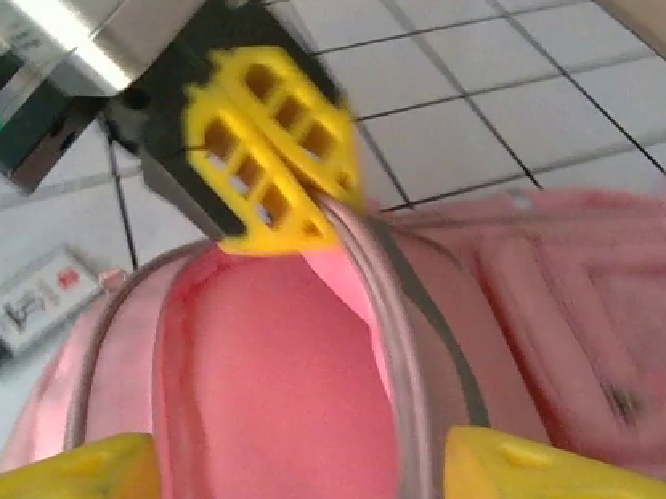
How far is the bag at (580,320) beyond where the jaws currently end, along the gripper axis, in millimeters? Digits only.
176
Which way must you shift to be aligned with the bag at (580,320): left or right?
right
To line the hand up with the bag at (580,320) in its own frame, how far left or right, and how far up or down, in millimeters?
right by 134 / down by 96
